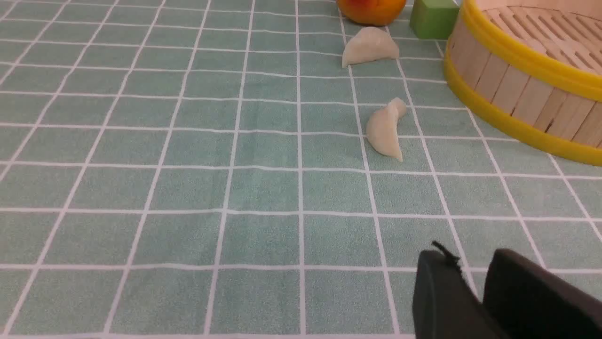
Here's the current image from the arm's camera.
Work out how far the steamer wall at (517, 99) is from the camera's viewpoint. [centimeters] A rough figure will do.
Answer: About 32 centimeters from the camera.
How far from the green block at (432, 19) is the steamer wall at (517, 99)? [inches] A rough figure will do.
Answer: Straight line: 6 inches.
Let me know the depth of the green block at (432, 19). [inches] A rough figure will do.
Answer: Looks like 17 inches.
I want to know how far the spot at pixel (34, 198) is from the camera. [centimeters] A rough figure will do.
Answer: 26 centimeters or so.
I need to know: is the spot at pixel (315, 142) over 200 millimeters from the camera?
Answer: Yes
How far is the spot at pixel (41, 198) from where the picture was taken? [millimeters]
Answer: Close to 259 millimeters.
